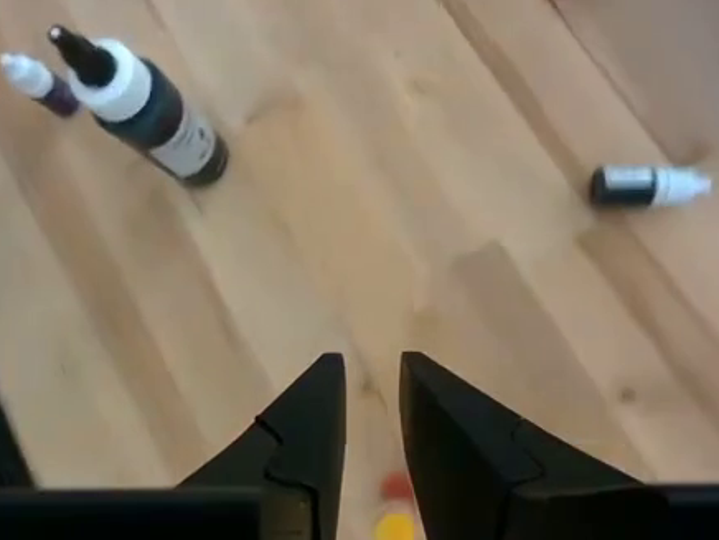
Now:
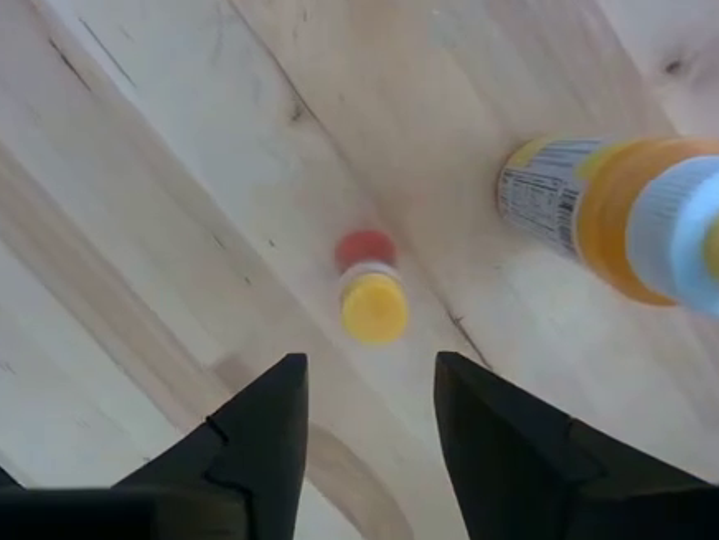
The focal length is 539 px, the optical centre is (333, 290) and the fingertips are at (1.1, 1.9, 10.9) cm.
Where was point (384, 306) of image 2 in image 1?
[400, 533]
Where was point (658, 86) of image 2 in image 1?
[618, 409]
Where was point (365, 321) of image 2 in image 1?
out of view
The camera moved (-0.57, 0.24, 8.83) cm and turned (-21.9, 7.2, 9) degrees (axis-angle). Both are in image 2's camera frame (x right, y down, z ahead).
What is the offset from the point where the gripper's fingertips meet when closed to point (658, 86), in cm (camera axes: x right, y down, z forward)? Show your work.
Same point in image 1: (618, 409)
Lens distortion: small
With the camera's turn undone = (618, 409) rotated by (21.9, -7.2, -9) degrees = (535, 161)
Parallax in x = 535 − 658 = -123 px
Pixels from centre = 535 − 333 = 202 px
Depth = (focal length × move right − pixels from centre × move ahead) ÷ parallax = (539 × (-0.57) − 202 × 8.83) ÷ (-123) = (-307.23 − 1783.66) ÷ (-123) = -2090.89 ÷ (-123) = 17.0 cm
Right of the camera ≈ 10.4 cm
Down from the camera ≈ -6.5 cm
Offset = (right, down, depth) − fingertips = (10.4, -6.5, 17.0) − (1.1, 1.9, 10.9) = (9.3, -8.4, 6.1) cm
Between the fingers? no
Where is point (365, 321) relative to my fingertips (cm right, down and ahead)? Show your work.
Same point in image 1: out of view, so can't triangulate
Depth ≈ 12.8 cm
Right of the camera = (x − centre x) × depth ÷ focal length = (365 − 333) × 12.8 ÷ 539 = 0.8 cm
Down from the camera = (y − centre y) × depth ÷ focal length = (321 − 290) × 12.8 ÷ 539 = 0.7 cm
Offset = (right, down, depth) − fingertips = (0.8, 0.7, 12.8) − (1.1, 1.9, 10.9) = (-0.3, -1.2, 1.9) cm
Between the fingers? no
